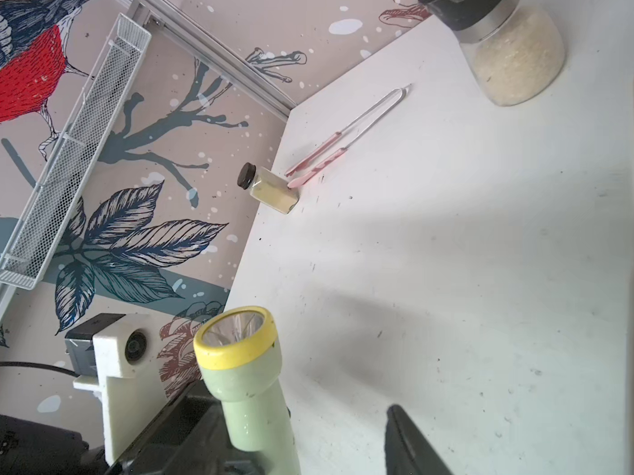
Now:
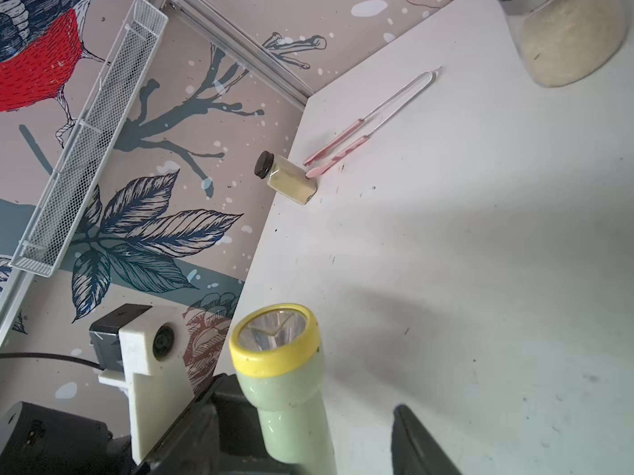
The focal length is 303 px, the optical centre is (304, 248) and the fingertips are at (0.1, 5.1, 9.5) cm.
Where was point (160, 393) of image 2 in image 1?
[133, 395]
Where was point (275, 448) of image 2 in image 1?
[237, 437]
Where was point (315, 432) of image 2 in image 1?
[274, 421]
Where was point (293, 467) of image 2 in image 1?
[254, 455]
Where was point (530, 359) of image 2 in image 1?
[485, 356]
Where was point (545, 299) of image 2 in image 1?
[498, 301]
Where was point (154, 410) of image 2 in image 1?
[127, 412]
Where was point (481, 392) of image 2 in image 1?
[444, 388]
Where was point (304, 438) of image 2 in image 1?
[263, 426]
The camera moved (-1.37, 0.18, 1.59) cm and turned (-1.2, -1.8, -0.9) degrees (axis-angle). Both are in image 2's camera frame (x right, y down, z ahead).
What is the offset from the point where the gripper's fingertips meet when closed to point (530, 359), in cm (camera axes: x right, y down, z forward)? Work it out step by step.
Match in image 1: (485, 356)
Lens distortion: small
Without the rotation = (485, 356) rotated by (1.2, 1.8, 0.9) degrees = (495, 354)
Disparity in x = 495 - 530 = -35 px
Pixels from centre = 495 - 304 = 191 px
Depth = (focal length × move right - pixels from centre × move ahead) / disparity = (303 × (-1.37) - 191 × 1.59) / (-35) = (-415.11 - 303.69) / (-35) = -718.8 / (-35) = 20.5 cm
Right of the camera ≈ 15.3 cm
Down from the camera ≈ 7.1 cm
Offset = (right, down, depth) - fingertips = (15.3, 7.1, 20.5) - (0.1, 5.1, 9.5) = (15.2, 2.0, 11.0) cm
If I closed now, would that point be between the fingertips? no
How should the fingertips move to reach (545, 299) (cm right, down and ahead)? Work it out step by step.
Match in image 1: (498, 301)
Lens distortion: small
Without the rotation = (498, 301) rotated by (1.2, 1.8, 0.9) degrees = (510, 299)
Disparity in x = 510 - 545 = -35 px
Pixels from centre = 510 - 304 = 206 px
Depth = (focal length × move right - pixels from centre × move ahead) / disparity = (303 × (-1.37) - 206 × 1.59) / (-35) = (-415.11 - 327.54) / (-35) = -742.65 / (-35) = 21.2 cm
Right of the camera ≈ 16.9 cm
Down from the camera ≈ 3.4 cm
Offset = (right, down, depth) - fingertips = (16.9, 3.4, 21.2) - (0.1, 5.1, 9.5) = (16.8, -1.7, 11.7) cm
If I closed now, would that point be between the fingertips? no
